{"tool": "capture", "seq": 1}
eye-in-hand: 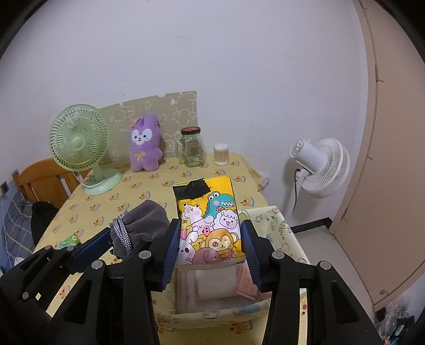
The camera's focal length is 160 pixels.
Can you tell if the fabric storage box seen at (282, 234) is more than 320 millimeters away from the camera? No.
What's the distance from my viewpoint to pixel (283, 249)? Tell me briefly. Depth: 214 millimeters.
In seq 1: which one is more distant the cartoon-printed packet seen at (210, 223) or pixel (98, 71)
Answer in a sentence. Pixel (98, 71) is the more distant one.
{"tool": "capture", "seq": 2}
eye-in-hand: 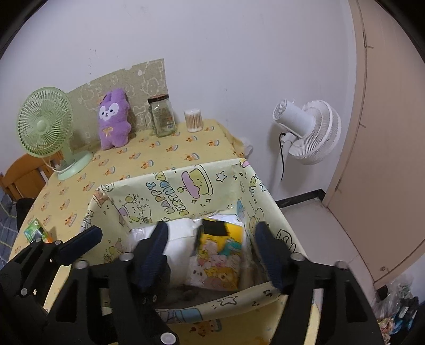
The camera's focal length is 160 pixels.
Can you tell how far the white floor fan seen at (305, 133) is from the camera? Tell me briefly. 532 millimeters.
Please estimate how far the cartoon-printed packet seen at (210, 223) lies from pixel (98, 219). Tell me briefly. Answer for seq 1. ~424 millimeters
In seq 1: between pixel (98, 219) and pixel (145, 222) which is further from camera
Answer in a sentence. Pixel (98, 219) is further away.
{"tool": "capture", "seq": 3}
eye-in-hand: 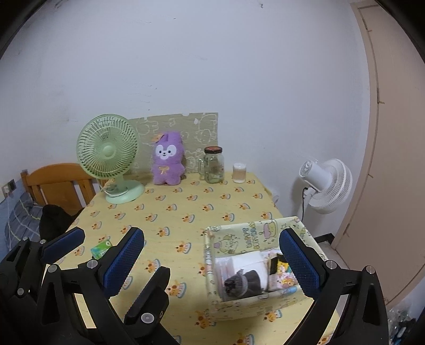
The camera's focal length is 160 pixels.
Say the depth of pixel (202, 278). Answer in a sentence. The camera is 292 millimeters from pixel (202, 278).
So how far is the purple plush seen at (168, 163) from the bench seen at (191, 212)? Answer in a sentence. The distance is about 243 millimeters.
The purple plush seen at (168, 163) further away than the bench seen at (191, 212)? Yes.
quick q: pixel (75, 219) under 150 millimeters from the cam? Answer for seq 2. No.
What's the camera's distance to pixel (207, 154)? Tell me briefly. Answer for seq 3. Roughly 630 millimeters from the viewpoint.
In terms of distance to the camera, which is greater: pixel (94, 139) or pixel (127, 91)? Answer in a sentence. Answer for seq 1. Pixel (127, 91) is further away.
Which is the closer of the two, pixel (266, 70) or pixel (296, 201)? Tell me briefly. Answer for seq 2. Pixel (266, 70), it seems.
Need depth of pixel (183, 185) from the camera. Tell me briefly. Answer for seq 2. Roughly 195 millimeters from the viewpoint.
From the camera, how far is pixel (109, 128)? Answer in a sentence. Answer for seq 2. That's 468 millimeters.
